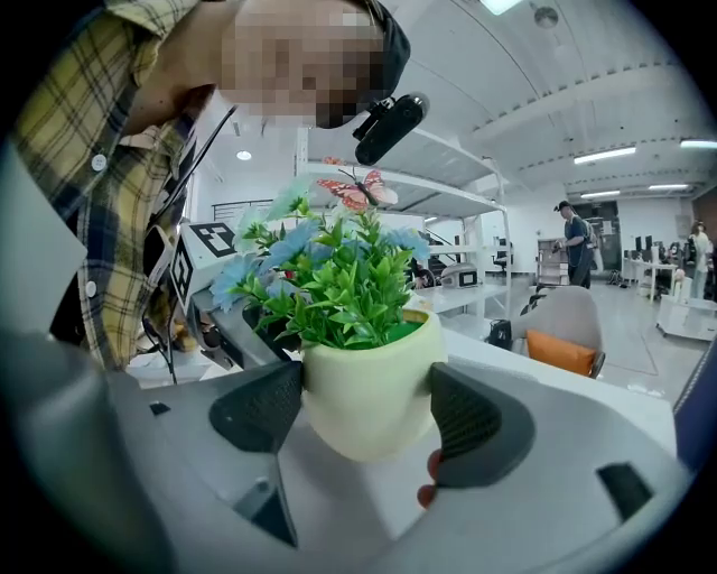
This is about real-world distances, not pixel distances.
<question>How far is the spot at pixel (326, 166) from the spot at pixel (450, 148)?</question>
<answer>3.8 feet</answer>
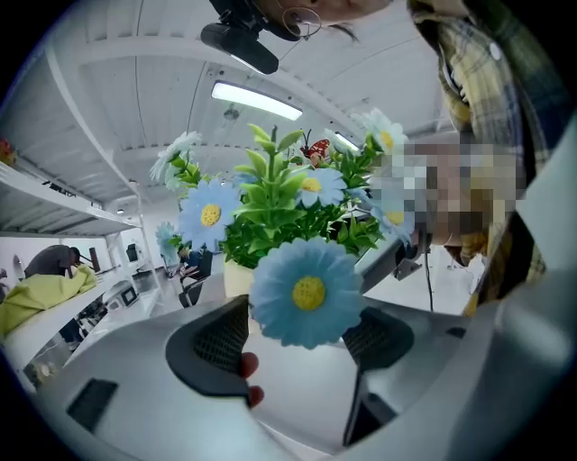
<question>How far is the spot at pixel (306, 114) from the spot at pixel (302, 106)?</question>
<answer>0.9 feet</answer>
